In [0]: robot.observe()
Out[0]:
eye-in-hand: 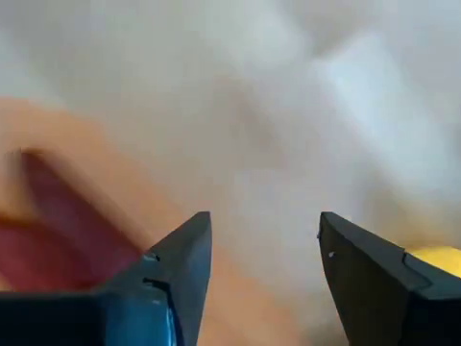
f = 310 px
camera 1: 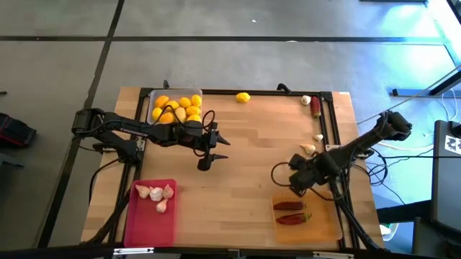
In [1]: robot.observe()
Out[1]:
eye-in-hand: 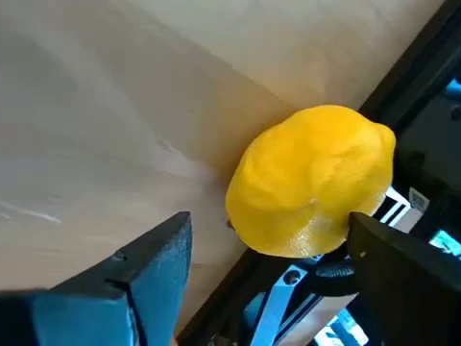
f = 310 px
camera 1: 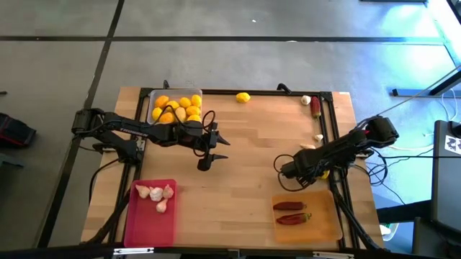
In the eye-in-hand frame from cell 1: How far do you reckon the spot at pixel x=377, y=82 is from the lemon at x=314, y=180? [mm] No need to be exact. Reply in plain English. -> I'd say 66 millimetres.
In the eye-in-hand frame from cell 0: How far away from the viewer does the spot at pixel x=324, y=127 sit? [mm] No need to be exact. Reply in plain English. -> Approximately 200 millimetres.
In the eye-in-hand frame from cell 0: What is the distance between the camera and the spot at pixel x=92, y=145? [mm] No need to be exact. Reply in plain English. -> About 214 millimetres.
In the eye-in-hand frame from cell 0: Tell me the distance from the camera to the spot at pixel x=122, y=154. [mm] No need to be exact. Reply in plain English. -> I'd say 214 millimetres.
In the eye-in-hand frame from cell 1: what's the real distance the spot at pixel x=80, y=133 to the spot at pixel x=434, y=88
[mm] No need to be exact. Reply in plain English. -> I'd say 133 millimetres.
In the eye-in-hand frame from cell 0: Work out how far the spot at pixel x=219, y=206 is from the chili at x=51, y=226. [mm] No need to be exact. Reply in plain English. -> It's about 124 millimetres.
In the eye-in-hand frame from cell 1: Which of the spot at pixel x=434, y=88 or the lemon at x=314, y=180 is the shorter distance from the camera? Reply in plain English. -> The lemon at x=314, y=180, by the look of it.
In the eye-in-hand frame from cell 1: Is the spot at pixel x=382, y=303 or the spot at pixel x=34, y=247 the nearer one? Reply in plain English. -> The spot at pixel x=382, y=303, I think.
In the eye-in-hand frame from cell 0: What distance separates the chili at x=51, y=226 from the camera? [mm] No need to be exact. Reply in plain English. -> Looks like 232 millimetres.
